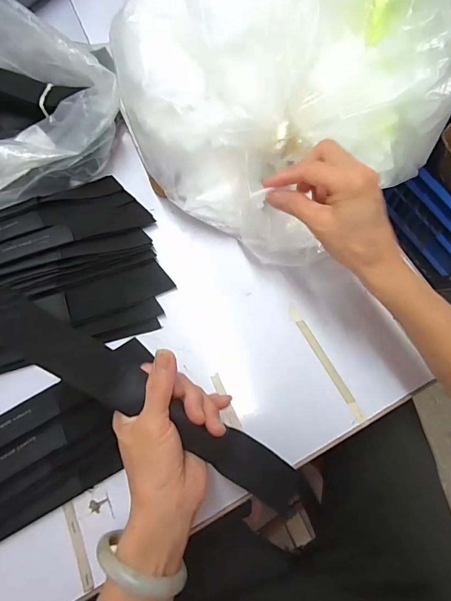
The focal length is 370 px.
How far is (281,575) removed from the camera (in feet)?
1.43

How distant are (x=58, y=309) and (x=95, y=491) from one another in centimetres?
18.9

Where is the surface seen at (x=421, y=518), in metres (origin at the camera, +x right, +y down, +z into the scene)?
(0.226, 0.245, 0.454)

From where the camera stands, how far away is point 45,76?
47.8 cm

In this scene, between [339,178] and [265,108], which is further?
[265,108]

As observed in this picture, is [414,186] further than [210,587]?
Yes

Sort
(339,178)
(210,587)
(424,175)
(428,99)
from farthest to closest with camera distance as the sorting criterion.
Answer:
(424,175) → (210,587) → (428,99) → (339,178)

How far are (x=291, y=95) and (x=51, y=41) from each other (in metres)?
0.33

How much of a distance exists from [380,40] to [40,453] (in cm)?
54.2

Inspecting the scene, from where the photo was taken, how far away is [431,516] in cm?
45.3

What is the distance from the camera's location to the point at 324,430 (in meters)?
0.41

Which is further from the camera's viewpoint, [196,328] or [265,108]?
[196,328]

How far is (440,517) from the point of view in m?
0.45

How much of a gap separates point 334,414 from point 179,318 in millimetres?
202

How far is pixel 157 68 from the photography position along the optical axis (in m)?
0.36

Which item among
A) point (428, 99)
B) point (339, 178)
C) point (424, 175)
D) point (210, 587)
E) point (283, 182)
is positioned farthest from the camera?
point (424, 175)

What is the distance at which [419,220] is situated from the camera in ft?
3.01

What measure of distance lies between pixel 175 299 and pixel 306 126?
0.25 metres

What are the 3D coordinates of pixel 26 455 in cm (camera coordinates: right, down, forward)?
(-19.1, 14.5, 38.6)

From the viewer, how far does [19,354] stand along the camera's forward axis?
0.43 m

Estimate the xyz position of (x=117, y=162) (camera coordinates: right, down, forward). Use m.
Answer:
(-0.154, -0.200, 0.510)

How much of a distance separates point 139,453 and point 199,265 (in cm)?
24.0

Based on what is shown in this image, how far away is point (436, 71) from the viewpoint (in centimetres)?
33.7
